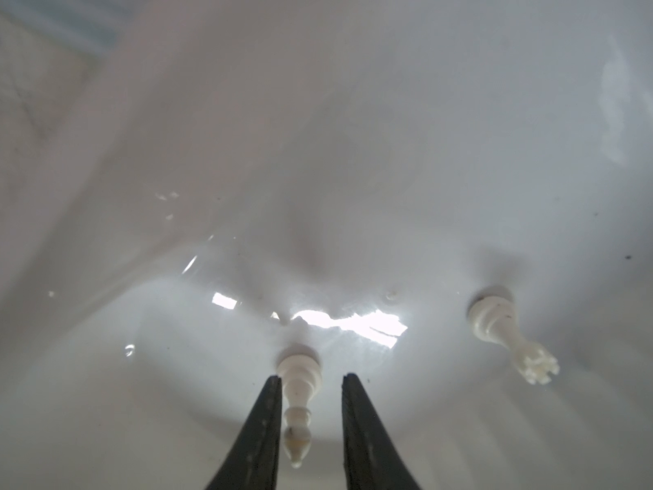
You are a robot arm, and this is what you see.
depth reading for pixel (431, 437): 0.133 meters
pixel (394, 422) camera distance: 0.136 meters
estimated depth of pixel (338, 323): 0.115 meters
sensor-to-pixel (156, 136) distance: 0.086 meters
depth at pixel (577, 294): 0.115 meters
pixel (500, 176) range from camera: 0.097 meters
